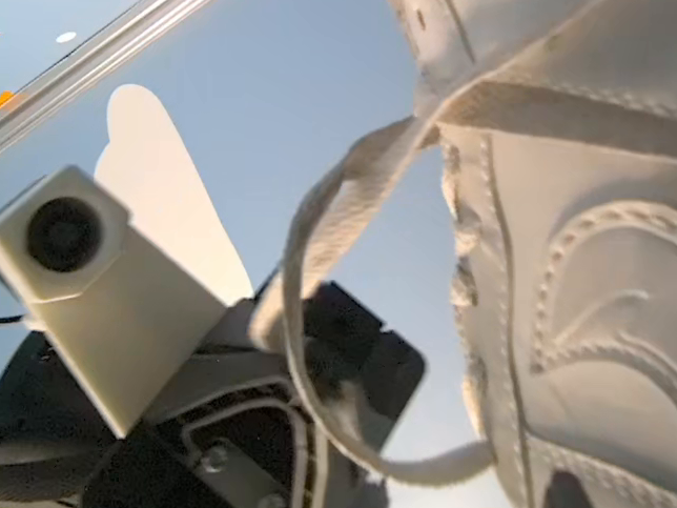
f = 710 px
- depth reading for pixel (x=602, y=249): 10cm
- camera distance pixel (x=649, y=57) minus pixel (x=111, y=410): -15cm
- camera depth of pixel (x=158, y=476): 23cm
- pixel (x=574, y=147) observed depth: 10cm
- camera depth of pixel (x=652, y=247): 10cm
